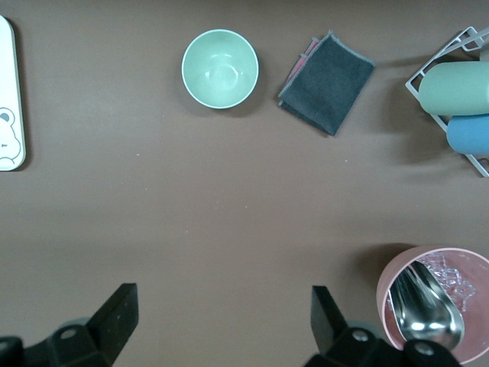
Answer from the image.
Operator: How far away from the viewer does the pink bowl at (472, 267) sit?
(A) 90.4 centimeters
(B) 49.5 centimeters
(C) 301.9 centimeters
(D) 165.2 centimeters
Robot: (B)
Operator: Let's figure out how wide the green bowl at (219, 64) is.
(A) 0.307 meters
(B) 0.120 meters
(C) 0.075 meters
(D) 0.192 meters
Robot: (B)
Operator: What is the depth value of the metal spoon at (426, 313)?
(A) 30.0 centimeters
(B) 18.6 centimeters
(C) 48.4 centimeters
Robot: (C)
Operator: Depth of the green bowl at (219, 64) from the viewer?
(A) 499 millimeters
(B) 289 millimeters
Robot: (A)
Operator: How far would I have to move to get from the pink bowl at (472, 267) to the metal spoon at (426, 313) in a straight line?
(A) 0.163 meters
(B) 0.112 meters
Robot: (B)
